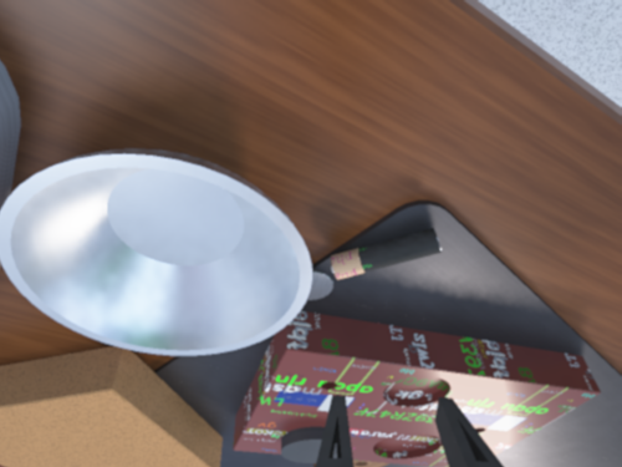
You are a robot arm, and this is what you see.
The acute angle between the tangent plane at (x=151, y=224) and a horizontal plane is 0 deg.
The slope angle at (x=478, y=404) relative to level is 0 deg.
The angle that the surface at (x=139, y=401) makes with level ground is 89 deg.
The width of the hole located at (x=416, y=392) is 3.6 centimeters.
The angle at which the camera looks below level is 45 deg.
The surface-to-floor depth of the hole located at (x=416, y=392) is 0.5 centimeters.
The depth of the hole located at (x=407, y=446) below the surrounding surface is 0.5 centimeters.
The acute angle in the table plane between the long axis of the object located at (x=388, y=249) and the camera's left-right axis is 20 deg.
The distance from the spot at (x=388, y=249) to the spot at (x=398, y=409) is 11.9 centimeters.
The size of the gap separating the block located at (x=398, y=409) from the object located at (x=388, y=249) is 3.7 centimeters.
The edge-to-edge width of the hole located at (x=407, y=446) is 4.5 centimeters.
